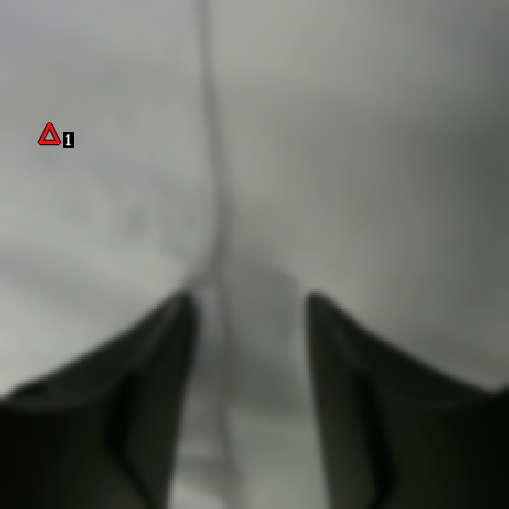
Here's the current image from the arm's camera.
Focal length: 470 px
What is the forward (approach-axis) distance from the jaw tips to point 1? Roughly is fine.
4 cm along the approach axis.
